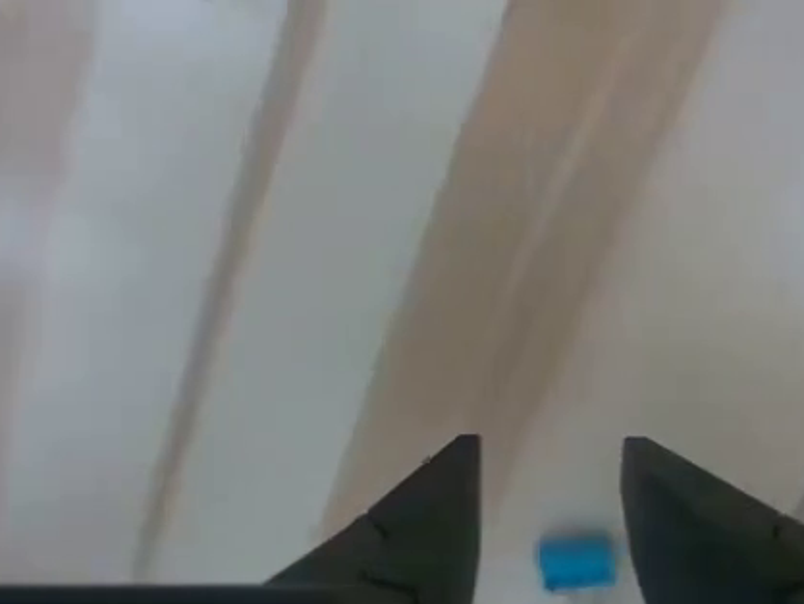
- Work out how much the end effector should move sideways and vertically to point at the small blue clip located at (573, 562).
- right: 0.2 inches / down: 1.3 inches
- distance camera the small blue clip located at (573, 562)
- 5.2 inches
